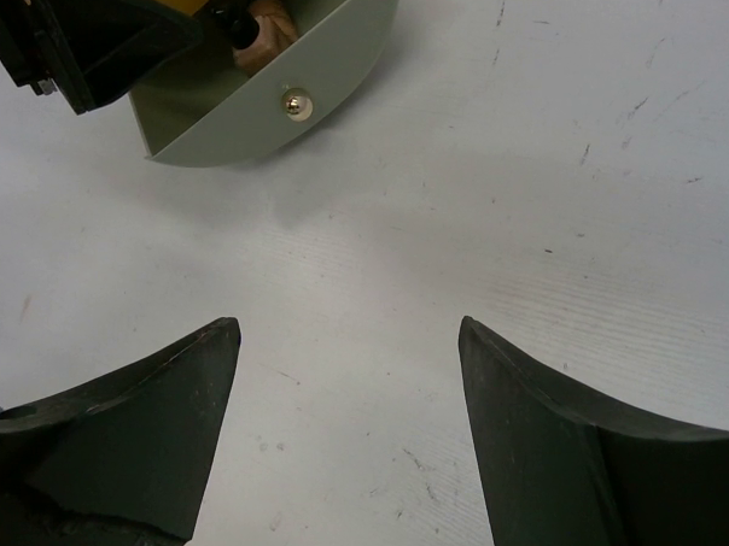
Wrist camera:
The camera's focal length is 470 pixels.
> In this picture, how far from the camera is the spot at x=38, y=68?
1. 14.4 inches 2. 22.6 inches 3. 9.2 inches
3
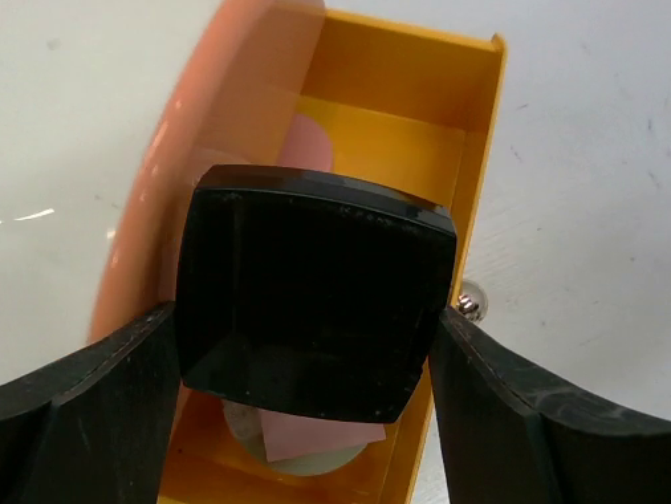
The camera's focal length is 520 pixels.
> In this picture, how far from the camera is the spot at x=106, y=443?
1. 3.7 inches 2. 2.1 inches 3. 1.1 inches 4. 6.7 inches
1
